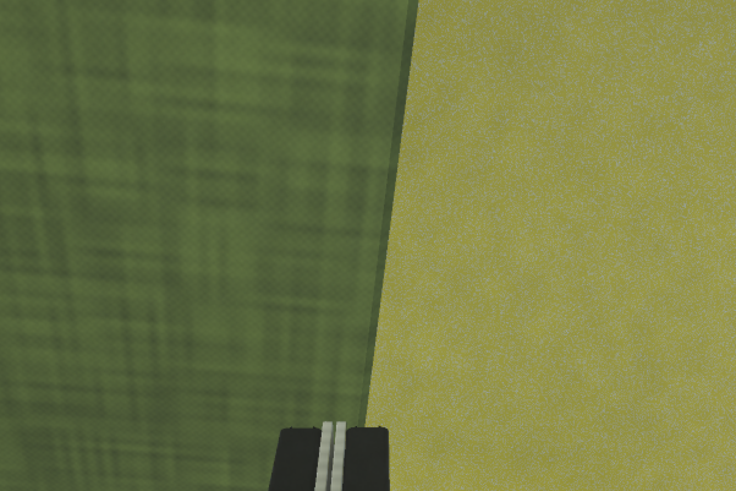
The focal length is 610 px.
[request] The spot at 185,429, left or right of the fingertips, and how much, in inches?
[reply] left by 1.6
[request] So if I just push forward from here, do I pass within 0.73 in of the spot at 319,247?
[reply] nope
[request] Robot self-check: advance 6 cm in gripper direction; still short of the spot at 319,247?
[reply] nope
